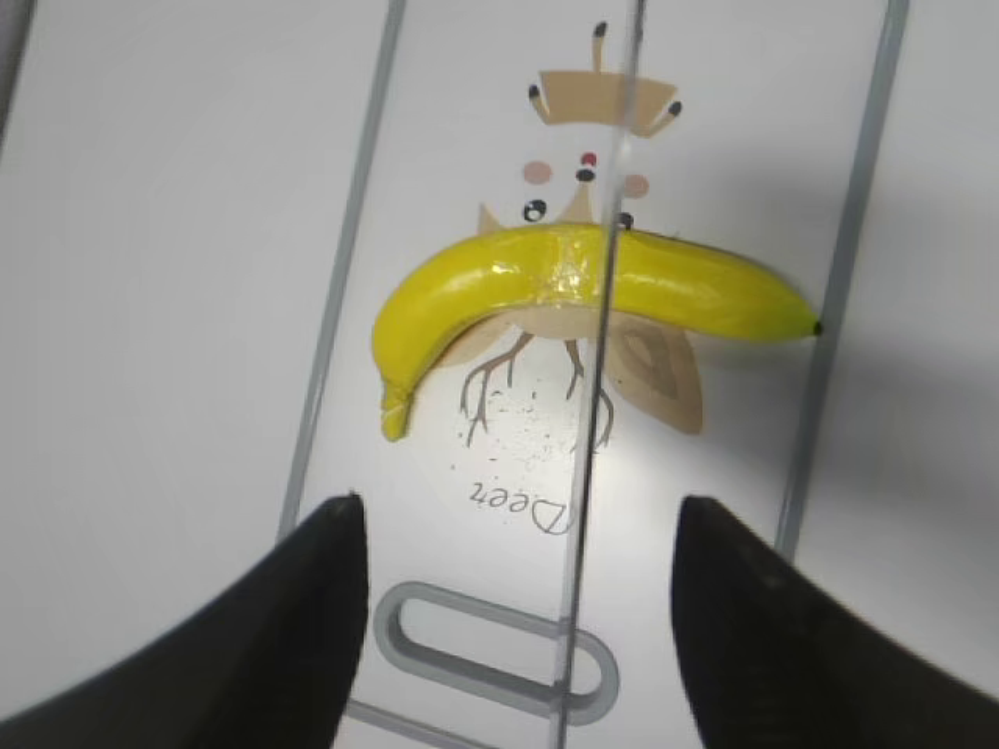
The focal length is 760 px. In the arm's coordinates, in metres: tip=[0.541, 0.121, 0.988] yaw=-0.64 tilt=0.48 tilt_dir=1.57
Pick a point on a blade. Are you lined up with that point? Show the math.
Blade: at (589, 433)
Going straight down, the gripper lands at: (659, 440)
Error right in the image: about -0.029 m
Error up in the image: about 0.002 m
Image right, in the arm's axes = (cos(yaw), sin(yaw)) = (cos(-0.64), sin(-0.64)) = (0.802, -0.597)
Image up, in the arm's axes = (-sin(yaw), cos(yaw)) = (0.597, 0.802)
Move = error right * image right + error up * image up = -0.029 * (0.802, -0.597) + 0.002 * (0.597, 0.802) = (-0.022, 0.019) m
Target = tip + move = (0.541, 0.121) + (-0.022, 0.019) = (0.519, 0.140) m
Distance to move = sqrt((-0.022)^2 + 0.019^2) = 0.029 m
Lined up (within 0.02 m)? 0.029 >= 0.02, so no
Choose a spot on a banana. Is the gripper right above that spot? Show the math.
Banana: at (470, 287)
Going straight down, the gripper lands at: (659, 440)
Error right in the image: about -0.072 m
Error up in the image: about 0.063 m
Image right, in the arm's axes = (cos(yaw), sin(yaw)) = (cos(-0.64), sin(-0.64)) = (0.802, -0.597)
Image up, in the arm's axes = (-sin(yaw), cos(yaw)) = (0.597, 0.802)
Move = error right * image right + error up * image up = -0.072 * (0.802, -0.597) + 0.063 * (0.597, 0.802) = (-0.020, 0.094) m
Target = tip + move = (0.541, 0.121) + (-0.020, 0.094) = (0.521, 0.215) m
Distance to move = sqrt((-0.020)^2 + 0.094^2) = 0.096 m
Lined up (within 0.02 m)? 0.096 >= 0.02, so no
